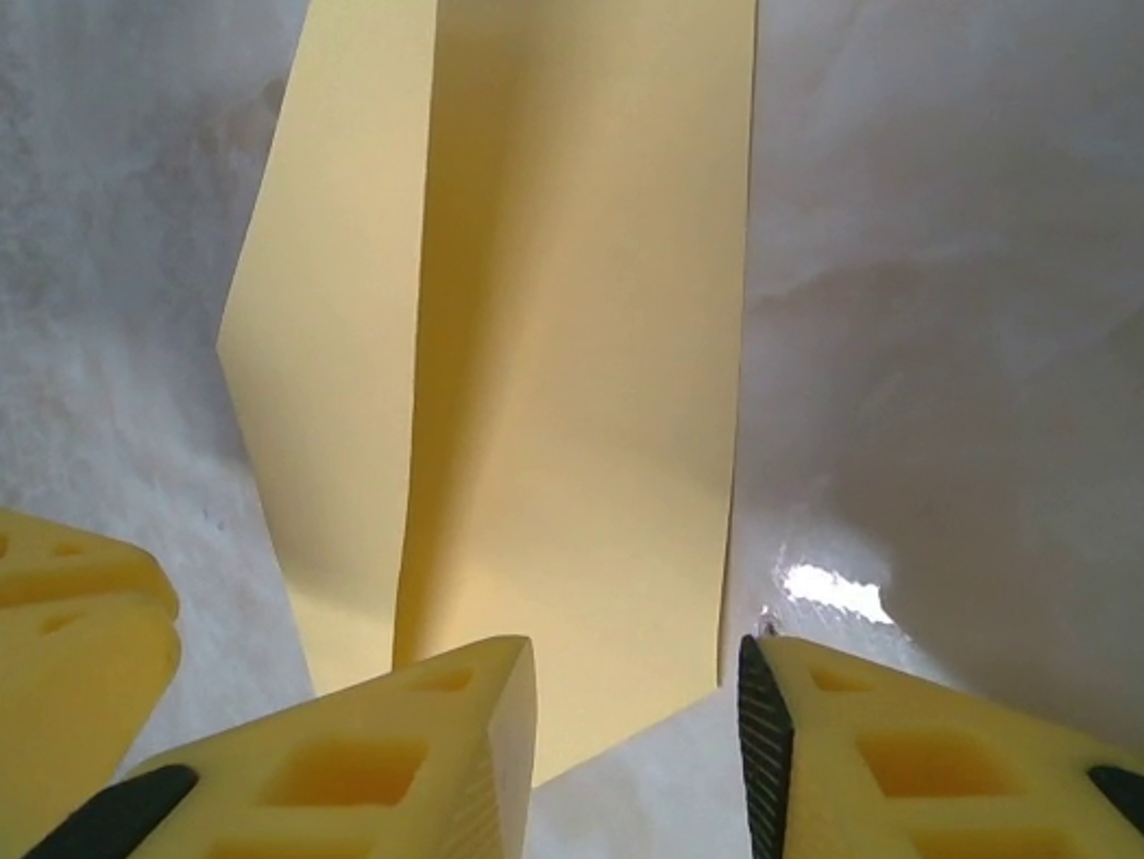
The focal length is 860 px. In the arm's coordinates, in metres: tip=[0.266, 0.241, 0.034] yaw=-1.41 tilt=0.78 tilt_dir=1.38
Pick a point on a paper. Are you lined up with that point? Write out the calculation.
Paper: at (574, 389)
Where the gripper would land if it went straight down: (772, 598)
Offset right in the picture ≈ -0.036 m
Offset up in the picture ≈ 0.022 m
Picture right, in the arm's axes = (cos(yaw), sin(yaw)) = (cos(-1.41), sin(-1.41)) = (0.160, -0.987)
Picture up, in the arm's axes = (-sin(yaw), cos(yaw)) = (0.987, 0.160)
Move = offset right × picture right + offset up × picture up = -0.036 × (0.160, -0.987) + 0.022 × (0.987, 0.160) = (0.016, 0.039) m
New position = tip + move = (0.266, 0.241) + (0.016, 0.039) = (0.282, 0.280) m
Distance to move = √(0.016² + 0.039²) = 0.042 m
Lined up (within 0.02 m)? 0.042 ≥ 0.02, so no
